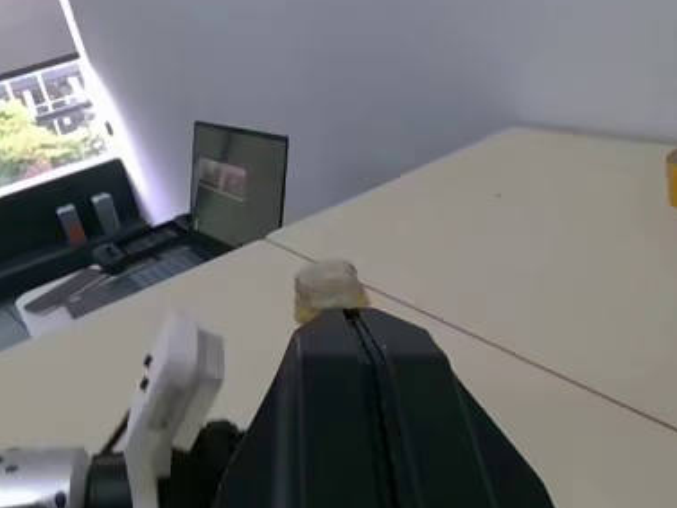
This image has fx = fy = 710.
Q1. How far does point (279, 187) lie from the point of view of this shot?
1. 923 millimeters
2. 487 millimeters
A1. 1

Q2. Where along the depth axis is point (512, 126), counting from the camera?
1. 1854 millimeters
2. 3742 millimeters
3. 919 millimeters
A2. 3

Q3. At what distance from the camera does point (137, 410) appear?
1. 300 millimeters
2. 503 millimeters
A3. 1

Q4. If I drew a straight line from point (279, 187) to point (512, 126), how long would it be?
1. 159 millimeters
2. 581 millimeters
3. 304 millimeters
4. 1112 millimeters
A4. 3

Q5. What's the range from the camera to point (464, 155)?
1. 853 millimeters
2. 1651 millimeters
3. 3196 millimeters
A5. 1

